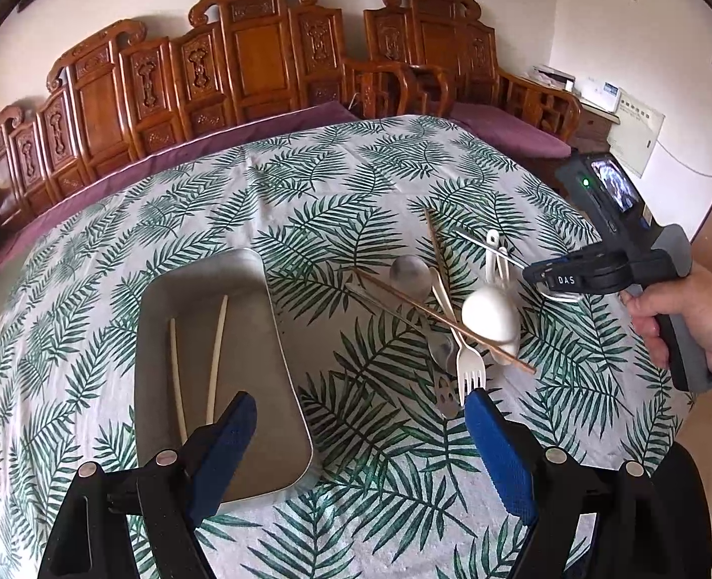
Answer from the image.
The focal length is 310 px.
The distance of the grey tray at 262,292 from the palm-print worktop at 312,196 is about 18.6 cm.
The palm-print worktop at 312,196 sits 42.5 cm from the camera.
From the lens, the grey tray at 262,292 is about 30.0 cm away.
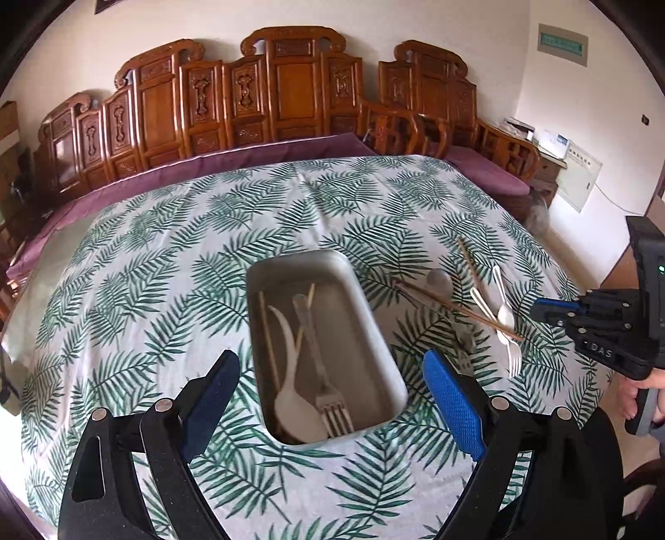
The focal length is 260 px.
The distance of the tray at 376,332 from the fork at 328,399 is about 8.4 cm.
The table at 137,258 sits 37.3 cm from the camera.
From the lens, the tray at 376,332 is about 24.5 cm away.
